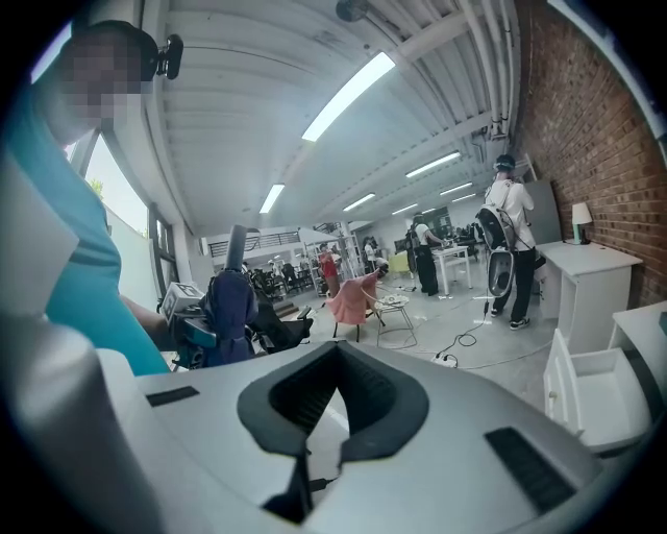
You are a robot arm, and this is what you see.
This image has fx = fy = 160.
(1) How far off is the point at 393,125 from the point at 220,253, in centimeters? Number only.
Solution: 513.3
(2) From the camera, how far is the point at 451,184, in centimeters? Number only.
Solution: 406.4
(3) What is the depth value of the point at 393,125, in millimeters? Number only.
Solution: 1902
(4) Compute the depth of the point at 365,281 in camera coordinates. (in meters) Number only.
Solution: 1.874
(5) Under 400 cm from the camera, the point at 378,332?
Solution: Yes
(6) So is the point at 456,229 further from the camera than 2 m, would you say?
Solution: Yes
